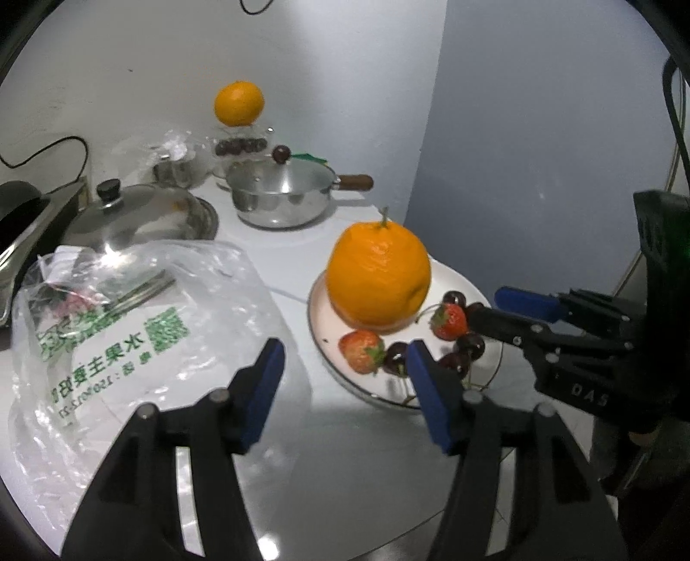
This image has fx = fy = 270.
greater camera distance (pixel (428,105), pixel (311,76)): pixel (428,105)
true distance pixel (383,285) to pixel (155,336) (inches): 8.5
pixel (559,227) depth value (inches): 11.5
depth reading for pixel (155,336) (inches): 8.0
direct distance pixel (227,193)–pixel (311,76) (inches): 13.8
